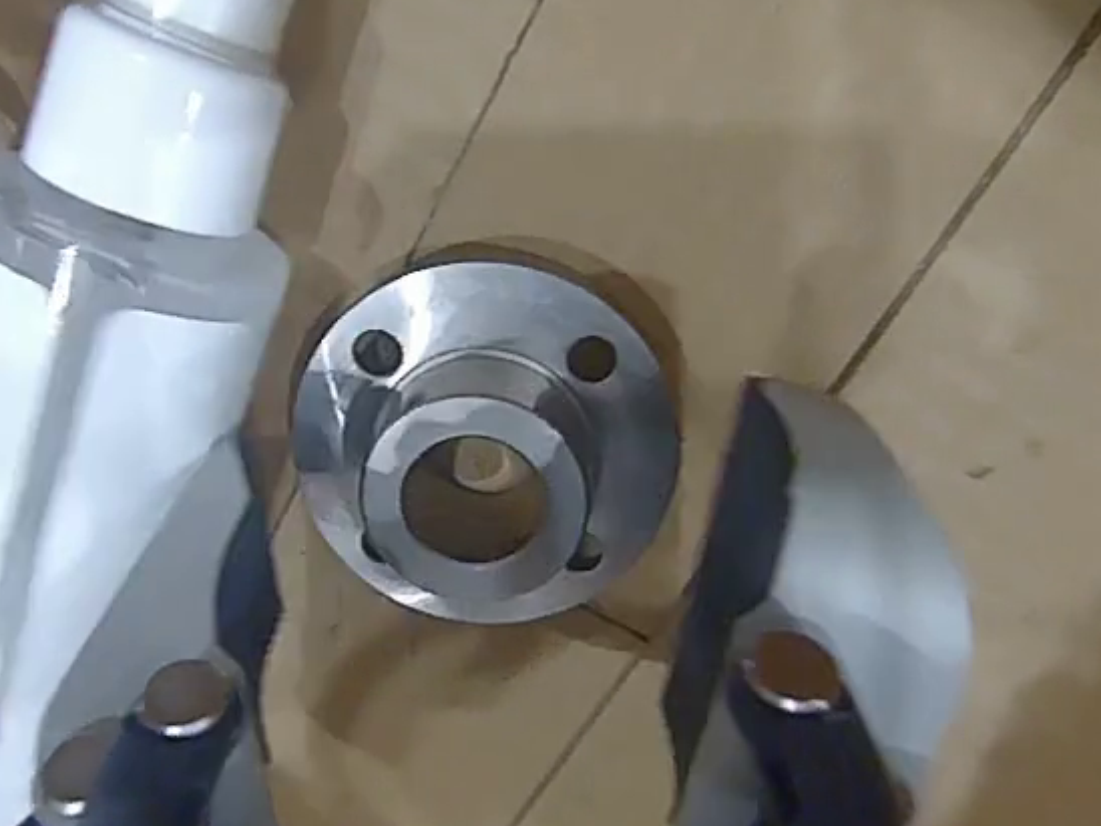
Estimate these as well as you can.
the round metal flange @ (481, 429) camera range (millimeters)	121
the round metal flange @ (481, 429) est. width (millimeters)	52
